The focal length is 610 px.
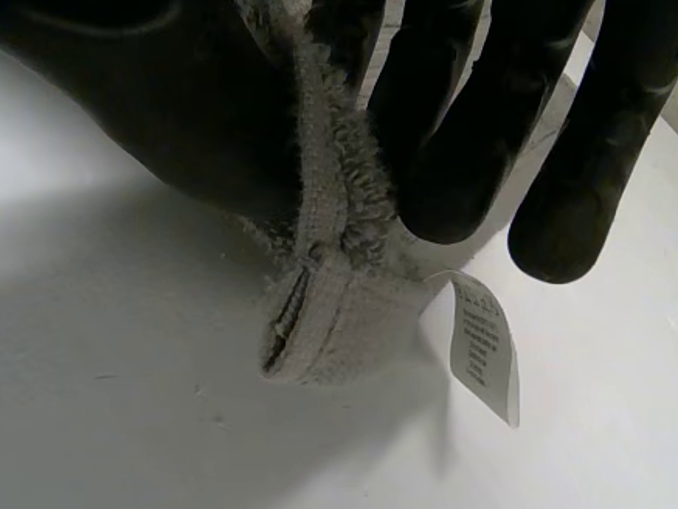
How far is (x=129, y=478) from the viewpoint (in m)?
0.113

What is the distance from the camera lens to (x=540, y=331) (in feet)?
0.727

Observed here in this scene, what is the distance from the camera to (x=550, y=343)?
0.723 ft

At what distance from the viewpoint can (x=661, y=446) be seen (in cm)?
21.8

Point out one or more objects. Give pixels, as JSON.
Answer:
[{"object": "small white label", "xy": [484, 348]}]

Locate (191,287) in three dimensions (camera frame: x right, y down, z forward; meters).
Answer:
(-0.035, 0.008, 0.147)

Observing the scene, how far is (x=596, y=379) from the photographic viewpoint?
8.74 inches

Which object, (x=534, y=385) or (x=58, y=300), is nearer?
(x=58, y=300)

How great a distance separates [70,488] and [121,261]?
5.2 centimetres

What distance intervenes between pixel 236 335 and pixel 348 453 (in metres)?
0.038

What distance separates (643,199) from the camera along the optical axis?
0.392m

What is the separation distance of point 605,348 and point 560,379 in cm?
4.1

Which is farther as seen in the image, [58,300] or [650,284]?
[650,284]

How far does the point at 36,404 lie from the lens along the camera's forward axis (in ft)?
0.373

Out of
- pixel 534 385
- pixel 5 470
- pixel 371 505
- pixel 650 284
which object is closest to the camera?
pixel 5 470

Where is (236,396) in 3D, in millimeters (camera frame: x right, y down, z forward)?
(-23, 31, 135)

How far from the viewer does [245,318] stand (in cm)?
15.0
